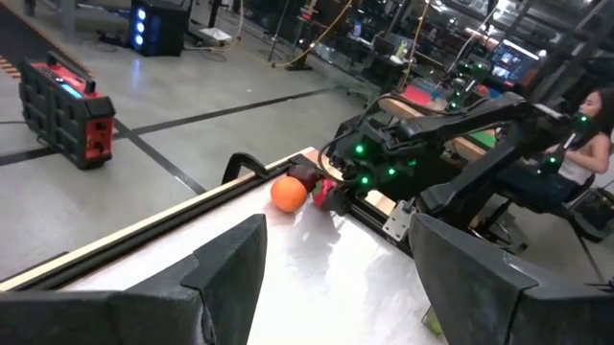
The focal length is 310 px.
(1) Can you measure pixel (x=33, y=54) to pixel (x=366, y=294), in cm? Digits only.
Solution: 301.6
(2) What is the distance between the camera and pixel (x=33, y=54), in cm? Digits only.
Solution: 231.4
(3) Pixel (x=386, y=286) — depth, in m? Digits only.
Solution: 0.610
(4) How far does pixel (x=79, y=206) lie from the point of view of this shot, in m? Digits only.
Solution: 1.462
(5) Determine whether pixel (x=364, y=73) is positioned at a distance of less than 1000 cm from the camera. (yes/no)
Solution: yes
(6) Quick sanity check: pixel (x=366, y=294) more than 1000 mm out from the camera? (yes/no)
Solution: no
